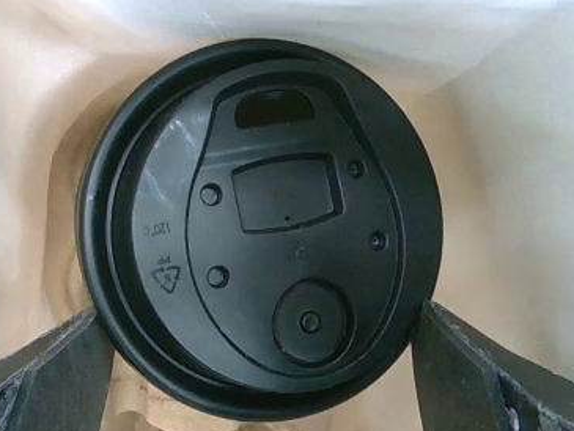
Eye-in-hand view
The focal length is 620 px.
Input: camera to the spot at pixel column 247, row 282 distance pls
Output: 0.131 m.
Input: camera to the spot at pixel column 264, row 351 distance pls
Output: 0.132 m.
Input: camera to the spot at pixel column 425, row 172 distance pls
Output: 0.145 m.
